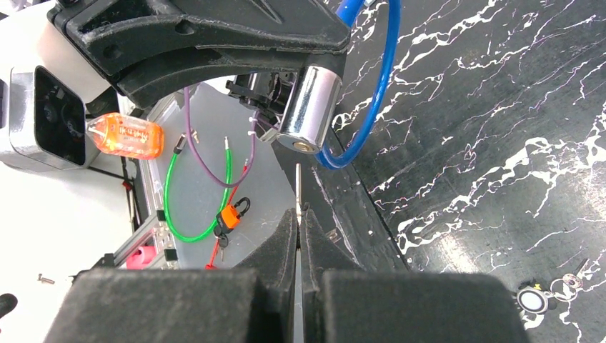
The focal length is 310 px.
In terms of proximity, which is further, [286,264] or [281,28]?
[281,28]

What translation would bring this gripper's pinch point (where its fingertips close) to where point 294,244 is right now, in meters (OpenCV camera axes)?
(-0.001, 0.003, -0.051)

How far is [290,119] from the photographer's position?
154 millimetres

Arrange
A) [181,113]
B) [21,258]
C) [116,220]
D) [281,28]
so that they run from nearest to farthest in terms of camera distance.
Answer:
[281,28]
[181,113]
[21,258]
[116,220]

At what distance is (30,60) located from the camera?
13.8 centimetres

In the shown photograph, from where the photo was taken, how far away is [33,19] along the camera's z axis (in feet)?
0.430

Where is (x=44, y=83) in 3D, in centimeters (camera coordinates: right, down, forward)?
(-12.2, -4.3, 14.4)

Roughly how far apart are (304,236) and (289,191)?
45.9 centimetres

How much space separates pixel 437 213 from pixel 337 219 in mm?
153

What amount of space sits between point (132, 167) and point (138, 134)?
6.869 feet

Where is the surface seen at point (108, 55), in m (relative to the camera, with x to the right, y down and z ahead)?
(-0.086, -0.052, 0.134)

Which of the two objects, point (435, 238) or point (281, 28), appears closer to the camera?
point (281, 28)

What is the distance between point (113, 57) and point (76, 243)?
2543 millimetres

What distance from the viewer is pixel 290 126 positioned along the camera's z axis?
0.153 meters

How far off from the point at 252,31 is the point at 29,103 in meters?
0.104

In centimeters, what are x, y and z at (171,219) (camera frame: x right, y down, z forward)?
(-33.7, 11.3, 78.6)

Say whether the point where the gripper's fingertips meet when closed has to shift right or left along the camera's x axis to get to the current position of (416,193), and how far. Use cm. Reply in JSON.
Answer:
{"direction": "right", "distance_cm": 15.8}

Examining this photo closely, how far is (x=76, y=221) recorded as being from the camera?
2176 mm

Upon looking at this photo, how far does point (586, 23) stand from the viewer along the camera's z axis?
13.40 inches

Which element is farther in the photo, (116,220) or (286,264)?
(116,220)

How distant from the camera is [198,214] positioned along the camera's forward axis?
28.30 inches

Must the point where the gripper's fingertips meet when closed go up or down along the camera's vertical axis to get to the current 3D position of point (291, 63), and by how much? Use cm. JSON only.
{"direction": "up", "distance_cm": 8.0}

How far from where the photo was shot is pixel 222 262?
649 millimetres

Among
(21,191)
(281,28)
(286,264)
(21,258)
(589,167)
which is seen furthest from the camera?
(21,191)

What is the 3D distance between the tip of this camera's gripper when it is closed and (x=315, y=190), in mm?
381

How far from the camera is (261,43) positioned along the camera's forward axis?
15.2 cm

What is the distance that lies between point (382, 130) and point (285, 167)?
19.5cm
